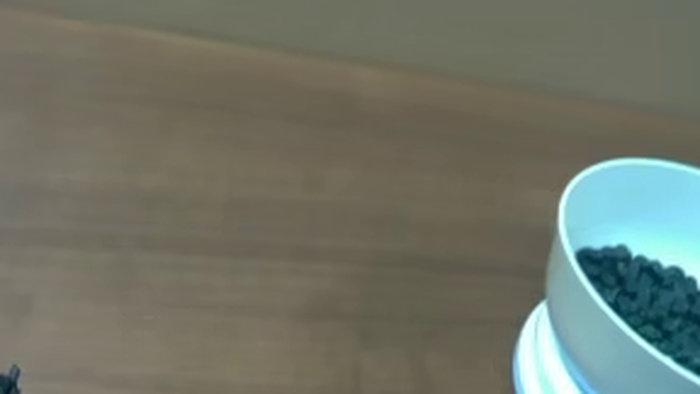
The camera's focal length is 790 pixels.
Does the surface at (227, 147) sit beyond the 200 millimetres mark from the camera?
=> Yes
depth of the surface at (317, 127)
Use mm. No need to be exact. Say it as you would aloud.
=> Five hundred fifty-five millimetres
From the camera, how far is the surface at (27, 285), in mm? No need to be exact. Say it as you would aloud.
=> Four hundred millimetres
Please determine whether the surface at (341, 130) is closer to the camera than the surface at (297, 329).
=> No
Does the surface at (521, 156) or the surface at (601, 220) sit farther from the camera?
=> The surface at (521, 156)
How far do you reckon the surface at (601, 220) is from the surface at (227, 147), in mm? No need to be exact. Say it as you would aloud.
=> Two hundred forty-one millimetres
